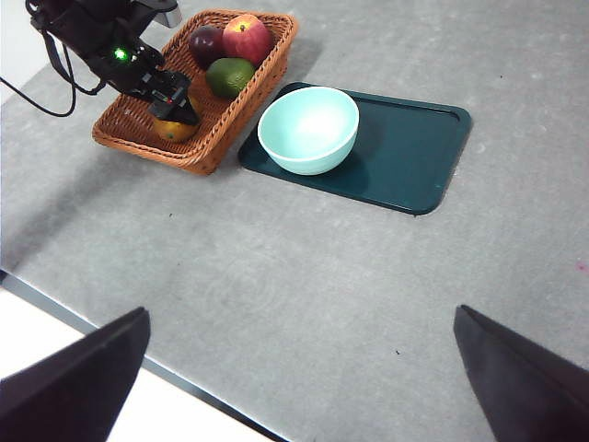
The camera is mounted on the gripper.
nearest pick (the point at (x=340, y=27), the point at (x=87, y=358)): The point at (x=87, y=358).
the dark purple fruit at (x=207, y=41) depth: 24 inches.
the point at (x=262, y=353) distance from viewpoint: 16 inches.
